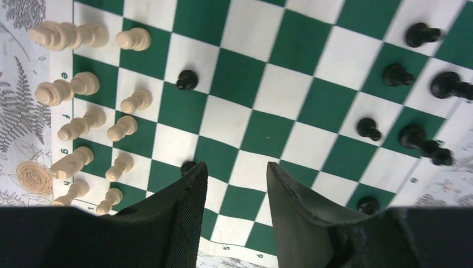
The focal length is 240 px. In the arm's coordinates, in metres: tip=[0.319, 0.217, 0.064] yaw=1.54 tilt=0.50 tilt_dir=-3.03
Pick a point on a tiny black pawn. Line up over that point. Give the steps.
Tiny black pawn: at (421, 34)
Going straight down, the gripper lands at: (243, 132)
Error right in the image ≈ 0.118 m
Error up in the image ≈ 0.075 m
Image right, in the arm's axes = (cos(yaw), sin(yaw)) = (cos(1.54), sin(1.54)) = (0.031, 1.000)
Image up, in the arm's axes = (-sin(yaw), cos(yaw)) = (-1.000, 0.031)
Move = error right × image right + error up × image up = 0.118 × (0.031, 1.000) + 0.075 × (-1.000, 0.031) = (-0.071, 0.120) m
Target = tip + move = (0.319, 0.217) + (-0.071, 0.120) = (0.248, 0.337) m
Length of the move = √((-0.071)² + 0.120²) = 0.139 m
Lined up before moving (within 0.02 m)? 0.139 ≥ 0.02, so no
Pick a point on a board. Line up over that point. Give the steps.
Board: at (289, 58)
Going straight down, the gripper lands at: (243, 132)
Error right in the image ≈ 0.034 m
Error up in the image ≈ 0.060 m
Image right, in the arm's axes = (cos(yaw), sin(yaw)) = (cos(1.54), sin(1.54)) = (0.031, 1.000)
Image up, in the arm's axes = (-sin(yaw), cos(yaw)) = (-1.000, 0.031)
Move = error right × image right + error up × image up = 0.034 × (0.031, 1.000) + 0.060 × (-1.000, 0.031) = (-0.059, 0.036) m
Target = tip + move = (0.319, 0.217) + (-0.059, 0.036) = (0.260, 0.253) m
Length of the move = √((-0.059)² + 0.036²) = 0.069 m
Lined up before moving (within 0.02 m)? 0.069 ≥ 0.02, so no
